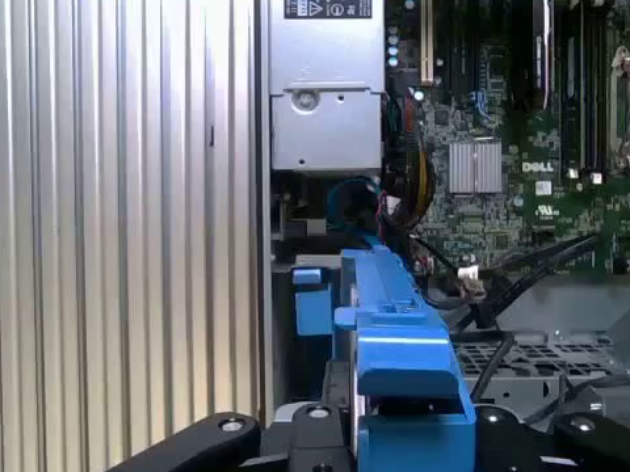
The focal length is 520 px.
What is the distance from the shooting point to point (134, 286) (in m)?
0.477

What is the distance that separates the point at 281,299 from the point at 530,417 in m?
0.195

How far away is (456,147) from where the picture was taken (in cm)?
42.3

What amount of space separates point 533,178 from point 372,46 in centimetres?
21.4

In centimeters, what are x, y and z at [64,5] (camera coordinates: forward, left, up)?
(46.8, 22.3, 20.6)

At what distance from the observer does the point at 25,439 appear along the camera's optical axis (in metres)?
0.496

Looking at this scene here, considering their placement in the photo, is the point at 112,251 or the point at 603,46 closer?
the point at 603,46

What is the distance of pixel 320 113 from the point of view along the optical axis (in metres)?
0.294

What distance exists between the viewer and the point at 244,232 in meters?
0.471

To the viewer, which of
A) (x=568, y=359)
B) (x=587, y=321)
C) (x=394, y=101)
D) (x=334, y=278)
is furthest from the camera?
(x=587, y=321)

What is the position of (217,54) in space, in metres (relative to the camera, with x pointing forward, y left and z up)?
(0.464, 0.087, 0.163)

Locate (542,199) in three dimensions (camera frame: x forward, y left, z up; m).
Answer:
(0.429, -0.193, 0.031)

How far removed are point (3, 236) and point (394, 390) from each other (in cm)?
48.8

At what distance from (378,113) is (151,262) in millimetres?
276

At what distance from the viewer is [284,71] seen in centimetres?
29.3

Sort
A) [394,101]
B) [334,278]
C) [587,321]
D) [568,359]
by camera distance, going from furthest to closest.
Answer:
[587,321], [568,359], [394,101], [334,278]

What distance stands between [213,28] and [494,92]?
0.829 ft

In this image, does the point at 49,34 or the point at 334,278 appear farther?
the point at 49,34

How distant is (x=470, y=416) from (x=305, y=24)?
0.248 metres

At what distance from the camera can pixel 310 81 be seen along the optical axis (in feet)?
0.958

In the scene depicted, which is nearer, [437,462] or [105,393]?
[437,462]

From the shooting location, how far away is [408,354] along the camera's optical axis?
0.104 m

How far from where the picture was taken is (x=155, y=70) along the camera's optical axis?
46.7 cm
